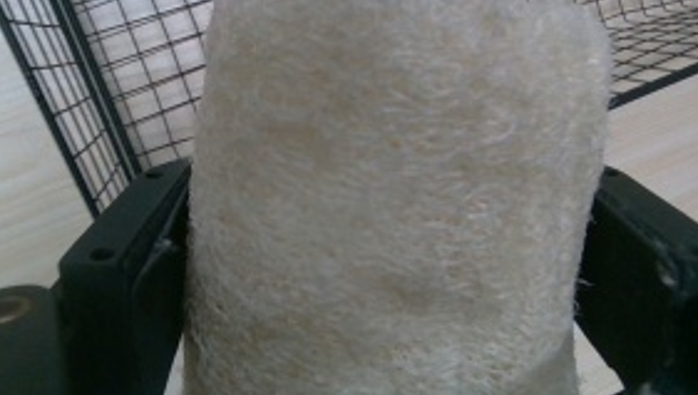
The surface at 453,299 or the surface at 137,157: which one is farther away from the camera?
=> the surface at 137,157
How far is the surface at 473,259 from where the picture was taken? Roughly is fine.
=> 70 mm
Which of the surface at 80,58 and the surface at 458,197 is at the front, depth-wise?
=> the surface at 458,197
